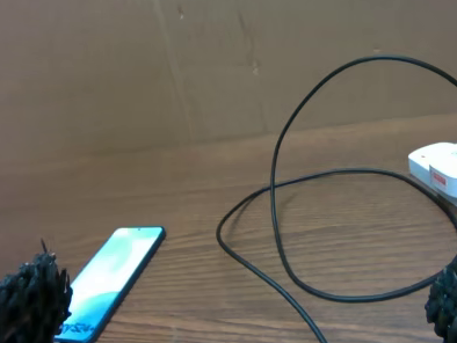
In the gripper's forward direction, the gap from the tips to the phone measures 24 cm.
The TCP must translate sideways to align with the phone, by 17 cm left.
